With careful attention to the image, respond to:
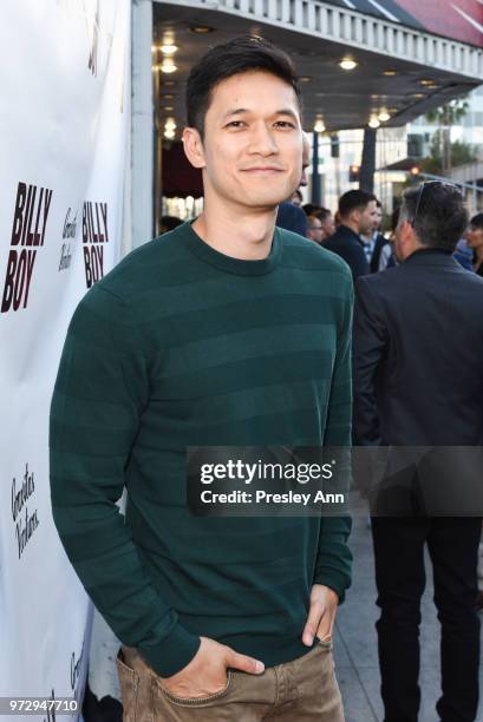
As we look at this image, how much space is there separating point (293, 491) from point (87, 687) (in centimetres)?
206

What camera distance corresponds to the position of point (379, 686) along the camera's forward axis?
15.3 ft

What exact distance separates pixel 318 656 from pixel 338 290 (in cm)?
78

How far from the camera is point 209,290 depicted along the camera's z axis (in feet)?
6.91

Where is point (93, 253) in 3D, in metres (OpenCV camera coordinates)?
(-0.49, -0.36, 3.59)

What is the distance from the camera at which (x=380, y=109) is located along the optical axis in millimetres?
14617

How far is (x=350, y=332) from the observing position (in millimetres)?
2420

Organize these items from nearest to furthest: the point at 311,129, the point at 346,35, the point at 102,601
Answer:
the point at 102,601, the point at 346,35, the point at 311,129

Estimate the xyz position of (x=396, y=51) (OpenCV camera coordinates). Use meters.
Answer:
(1.30, -2.60, 9.05)

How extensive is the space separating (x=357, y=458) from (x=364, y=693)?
1082mm

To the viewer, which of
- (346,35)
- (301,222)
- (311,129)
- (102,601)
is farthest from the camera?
(311,129)

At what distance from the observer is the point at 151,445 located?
208 cm

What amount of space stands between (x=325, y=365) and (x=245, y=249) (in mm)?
299

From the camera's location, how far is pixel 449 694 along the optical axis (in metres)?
3.94

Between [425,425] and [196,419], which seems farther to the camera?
[425,425]

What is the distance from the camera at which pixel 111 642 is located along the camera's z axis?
4207mm

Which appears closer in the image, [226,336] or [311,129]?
[226,336]

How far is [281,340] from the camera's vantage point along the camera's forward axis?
2.17 meters

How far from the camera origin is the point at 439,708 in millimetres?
3990

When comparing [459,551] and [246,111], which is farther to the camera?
[459,551]

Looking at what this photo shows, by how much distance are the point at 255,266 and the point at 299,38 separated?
21.3ft

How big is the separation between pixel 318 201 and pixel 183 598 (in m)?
32.8

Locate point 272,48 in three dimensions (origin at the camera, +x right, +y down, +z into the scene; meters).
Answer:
(0.06, -0.63, 2.18)
